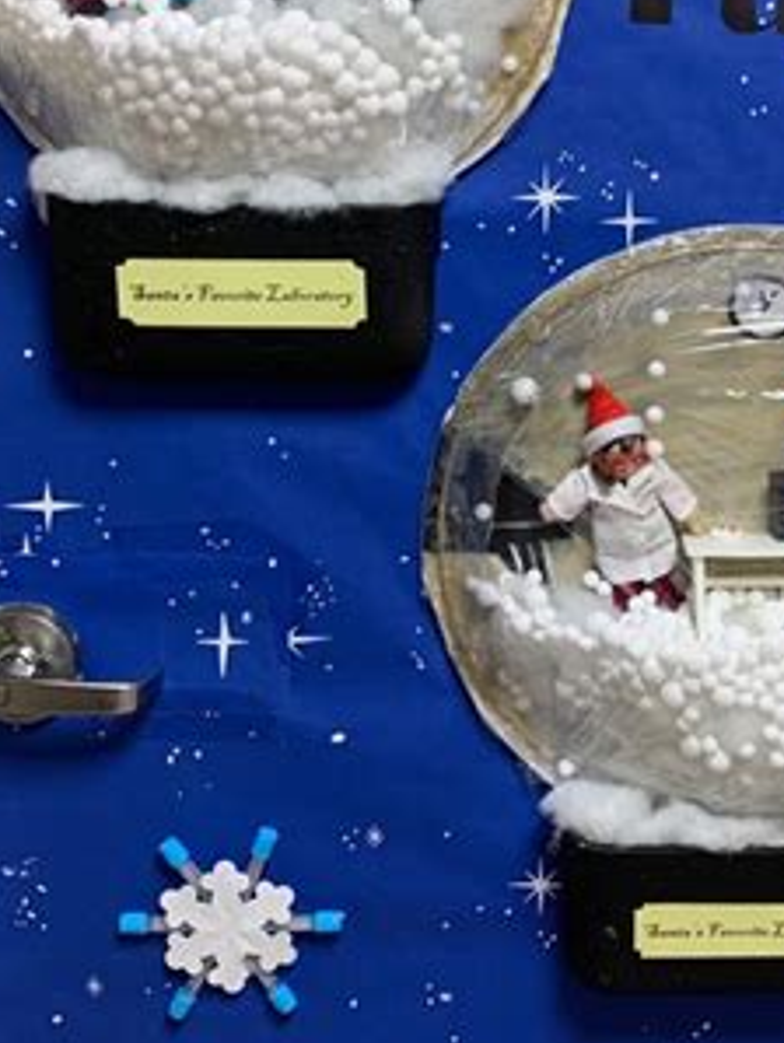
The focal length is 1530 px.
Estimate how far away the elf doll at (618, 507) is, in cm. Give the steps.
Edges: (589, 381), (680, 605)
Physical span ~ 14.1 cm
Apparent span = sqrt((680 - 589)**2 + (605 - 381)**2) = 242 px
Depth = focal length * physical span / apparent span = 1530 * 14.1 / 242 = 89.1 cm
